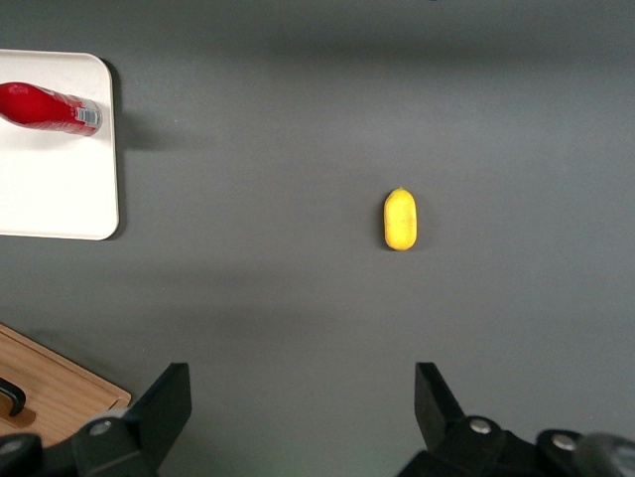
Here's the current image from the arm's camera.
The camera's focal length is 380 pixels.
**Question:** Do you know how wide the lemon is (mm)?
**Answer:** 48 millimeters

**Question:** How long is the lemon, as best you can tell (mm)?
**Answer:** 88 millimeters

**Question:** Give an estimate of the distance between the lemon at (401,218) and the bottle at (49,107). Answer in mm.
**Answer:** 458 millimeters

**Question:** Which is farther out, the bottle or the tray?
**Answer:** the tray

